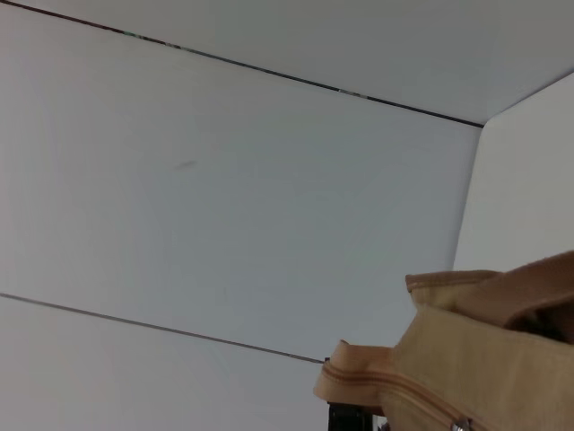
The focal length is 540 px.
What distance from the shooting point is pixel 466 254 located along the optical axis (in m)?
0.771

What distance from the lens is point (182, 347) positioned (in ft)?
2.506

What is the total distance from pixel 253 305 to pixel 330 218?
0.169 metres

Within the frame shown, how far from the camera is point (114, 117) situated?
778 millimetres

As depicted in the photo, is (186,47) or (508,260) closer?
(508,260)

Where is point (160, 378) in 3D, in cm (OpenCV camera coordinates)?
(-18.4, 22.4, 75.8)

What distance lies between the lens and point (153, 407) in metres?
0.754

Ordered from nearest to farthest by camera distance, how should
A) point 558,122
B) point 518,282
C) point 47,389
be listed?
point 518,282, point 558,122, point 47,389

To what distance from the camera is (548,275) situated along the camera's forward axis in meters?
0.258

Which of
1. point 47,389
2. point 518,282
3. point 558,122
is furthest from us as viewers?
point 47,389

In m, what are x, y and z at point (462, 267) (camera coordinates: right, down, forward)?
(0.241, 0.071, 0.775)

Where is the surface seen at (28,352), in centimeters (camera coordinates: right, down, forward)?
(-35.8, 18.4, 74.3)

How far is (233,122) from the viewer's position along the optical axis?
2.604ft

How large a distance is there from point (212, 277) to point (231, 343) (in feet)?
0.321

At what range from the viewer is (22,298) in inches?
29.44

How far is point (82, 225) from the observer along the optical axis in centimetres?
76.3

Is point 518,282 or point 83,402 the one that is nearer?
point 518,282

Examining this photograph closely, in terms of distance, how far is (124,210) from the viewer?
0.770 m

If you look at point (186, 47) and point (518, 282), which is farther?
point (186, 47)

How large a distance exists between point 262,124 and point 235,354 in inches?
13.13

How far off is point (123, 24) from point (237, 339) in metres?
0.471

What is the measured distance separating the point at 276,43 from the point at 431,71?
0.672 ft

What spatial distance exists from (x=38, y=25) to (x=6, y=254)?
324 mm
